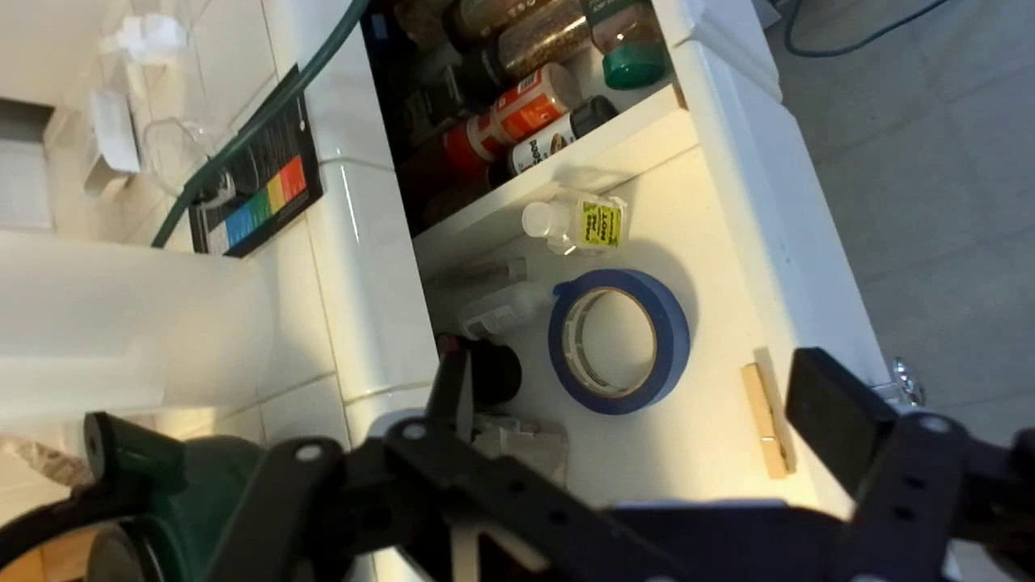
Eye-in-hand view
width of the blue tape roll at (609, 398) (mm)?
109
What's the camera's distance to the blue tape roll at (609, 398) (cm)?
43.0
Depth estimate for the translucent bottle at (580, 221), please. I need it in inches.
15.7
